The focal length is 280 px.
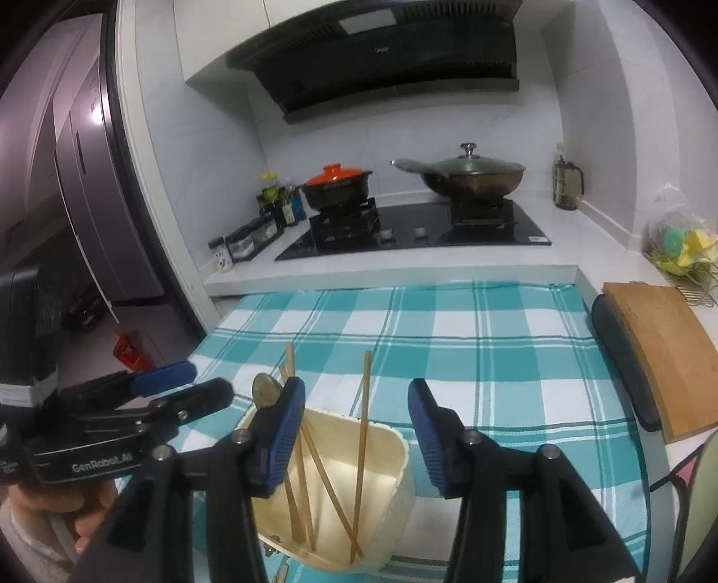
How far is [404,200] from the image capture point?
1.007m

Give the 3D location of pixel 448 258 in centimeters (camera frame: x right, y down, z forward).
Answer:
(20.3, -11.1, 56.4)

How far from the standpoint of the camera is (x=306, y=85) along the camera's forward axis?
709mm

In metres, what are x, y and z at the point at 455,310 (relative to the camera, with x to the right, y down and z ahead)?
(0.190, 0.000, 0.498)

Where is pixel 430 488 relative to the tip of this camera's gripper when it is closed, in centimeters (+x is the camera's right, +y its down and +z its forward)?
(8.3, 16.2, 12.3)

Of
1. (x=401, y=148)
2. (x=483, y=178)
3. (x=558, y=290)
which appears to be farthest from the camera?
(x=401, y=148)

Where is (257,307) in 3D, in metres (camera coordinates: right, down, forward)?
(-0.249, -0.006, 0.682)

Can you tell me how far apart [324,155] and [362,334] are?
33.64 inches

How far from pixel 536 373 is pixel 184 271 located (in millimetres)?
903

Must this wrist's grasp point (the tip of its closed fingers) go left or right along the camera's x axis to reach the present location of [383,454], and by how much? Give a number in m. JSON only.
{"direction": "right", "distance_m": 0.026}

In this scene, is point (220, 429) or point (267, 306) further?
point (267, 306)

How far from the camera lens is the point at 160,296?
0.836 m

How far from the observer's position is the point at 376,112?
0.844m

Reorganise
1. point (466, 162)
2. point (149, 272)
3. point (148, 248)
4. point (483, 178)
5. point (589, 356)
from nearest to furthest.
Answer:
point (589, 356) < point (483, 178) < point (466, 162) < point (148, 248) < point (149, 272)

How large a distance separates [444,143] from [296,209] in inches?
25.91

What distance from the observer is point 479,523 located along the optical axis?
49 mm

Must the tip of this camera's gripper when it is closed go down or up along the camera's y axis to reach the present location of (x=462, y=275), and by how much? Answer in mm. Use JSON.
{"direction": "up", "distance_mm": 109}

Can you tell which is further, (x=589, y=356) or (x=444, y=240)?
(x=444, y=240)

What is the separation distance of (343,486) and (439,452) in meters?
0.249

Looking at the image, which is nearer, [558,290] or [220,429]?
[220,429]

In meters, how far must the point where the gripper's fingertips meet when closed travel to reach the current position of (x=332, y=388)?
0.299

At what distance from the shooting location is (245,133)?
912 millimetres

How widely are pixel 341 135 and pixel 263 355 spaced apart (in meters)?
0.896

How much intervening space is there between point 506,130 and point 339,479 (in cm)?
112.5

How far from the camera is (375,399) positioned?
14.88 inches

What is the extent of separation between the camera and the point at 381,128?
0.880 m

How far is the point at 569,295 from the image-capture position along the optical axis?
0.441 metres
